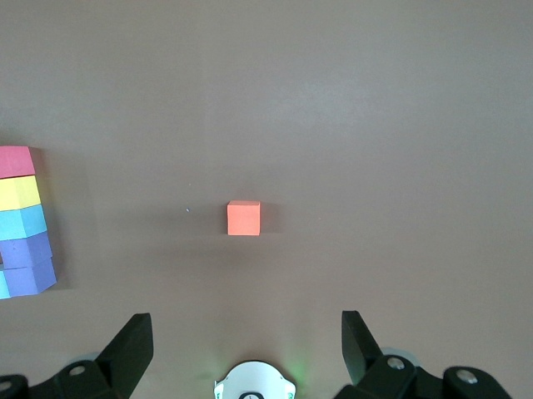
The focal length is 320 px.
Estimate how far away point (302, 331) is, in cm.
73.3
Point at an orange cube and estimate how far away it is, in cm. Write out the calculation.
Pixel: (243, 212)
Edge pixels: (243, 200), (243, 234)
Size in the image = 234 - 200 = 34 px
Actual size ≈ 6.7 cm
Distance from the camera = focal length · actual size / size in the image = 320 · 6.7 / 34 = 63.1 cm
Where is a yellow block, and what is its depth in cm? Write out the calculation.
Pixel: (19, 193)
Edge pixels: (17, 177), (20, 207)
Size in the image = √((20 - 17)² + (207 - 177)²) = 30 px
Actual size ≈ 6.1 cm
Distance from the camera = focal length · actual size / size in the image = 320 · 6.1 / 30 = 65.1 cm
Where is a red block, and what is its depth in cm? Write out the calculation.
Pixel: (15, 158)
Edge pixels: (17, 146), (17, 176)
Size in the image = 176 - 146 = 30 px
Actual size ≈ 6.1 cm
Distance from the camera = focal length · actual size / size in the image = 320 · 6.1 / 30 = 65.1 cm
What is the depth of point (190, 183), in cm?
67.8
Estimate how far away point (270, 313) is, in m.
0.73
